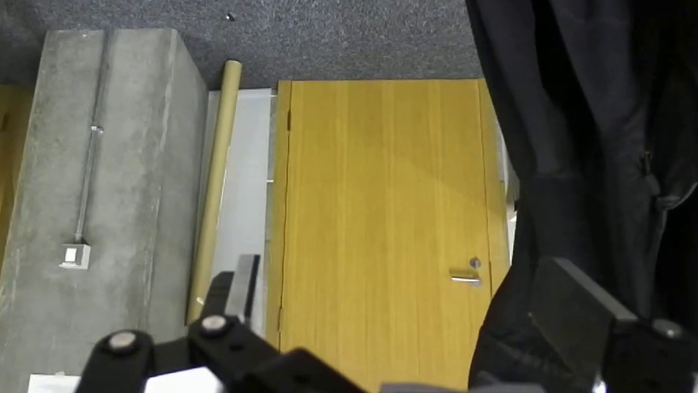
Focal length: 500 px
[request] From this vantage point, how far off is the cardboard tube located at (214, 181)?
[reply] 2.27 m
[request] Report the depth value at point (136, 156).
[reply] 1.92 m
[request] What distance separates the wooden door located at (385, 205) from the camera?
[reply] 2.35 m
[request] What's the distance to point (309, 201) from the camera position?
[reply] 2.35 m
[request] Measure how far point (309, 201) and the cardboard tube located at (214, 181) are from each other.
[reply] 0.45 m
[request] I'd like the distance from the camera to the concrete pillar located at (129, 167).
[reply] 1.90 m
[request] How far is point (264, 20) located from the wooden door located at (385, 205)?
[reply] 0.97 m
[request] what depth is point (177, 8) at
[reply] 1.96 m
